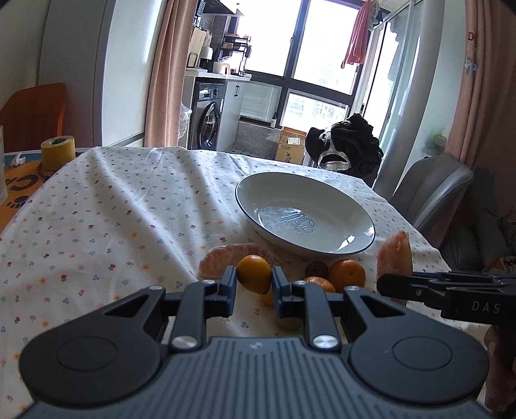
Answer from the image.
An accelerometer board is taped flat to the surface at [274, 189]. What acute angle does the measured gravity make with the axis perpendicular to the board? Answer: 33 deg
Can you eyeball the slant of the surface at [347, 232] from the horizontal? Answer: 32 deg
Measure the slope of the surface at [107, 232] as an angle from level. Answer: 0 deg
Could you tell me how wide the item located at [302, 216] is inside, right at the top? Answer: 8 inches
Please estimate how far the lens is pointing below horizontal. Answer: 31 deg
